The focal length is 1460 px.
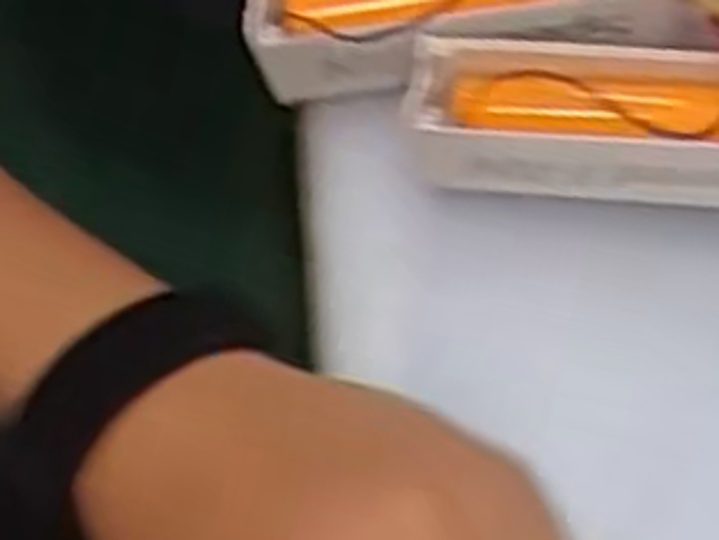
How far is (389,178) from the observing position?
0.36 m

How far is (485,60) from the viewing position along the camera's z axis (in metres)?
0.34

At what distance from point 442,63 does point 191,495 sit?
0.387 feet

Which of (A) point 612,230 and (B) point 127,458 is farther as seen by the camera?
(A) point 612,230

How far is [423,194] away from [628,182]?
0.05m

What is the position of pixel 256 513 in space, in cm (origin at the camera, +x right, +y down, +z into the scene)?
(-1.9, 4.5, 27.3)

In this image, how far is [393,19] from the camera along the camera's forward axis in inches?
13.51

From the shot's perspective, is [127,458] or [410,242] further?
[410,242]

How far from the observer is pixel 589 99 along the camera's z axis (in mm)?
329

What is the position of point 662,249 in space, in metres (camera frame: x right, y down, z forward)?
(0.070, -0.005, 0.335)

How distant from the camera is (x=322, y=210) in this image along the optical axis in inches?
14.28

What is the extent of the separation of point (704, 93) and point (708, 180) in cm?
2.0

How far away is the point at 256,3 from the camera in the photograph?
1.139 feet

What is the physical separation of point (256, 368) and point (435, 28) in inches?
3.47

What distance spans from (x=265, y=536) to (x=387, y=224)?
113 mm

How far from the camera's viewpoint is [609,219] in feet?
1.12

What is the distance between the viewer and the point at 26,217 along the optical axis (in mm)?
359

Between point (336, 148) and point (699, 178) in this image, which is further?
point (336, 148)

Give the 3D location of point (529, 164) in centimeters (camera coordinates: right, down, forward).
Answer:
(3.9, -2.4, 32.9)

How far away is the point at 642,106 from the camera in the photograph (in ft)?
1.07

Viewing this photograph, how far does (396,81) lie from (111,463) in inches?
4.69
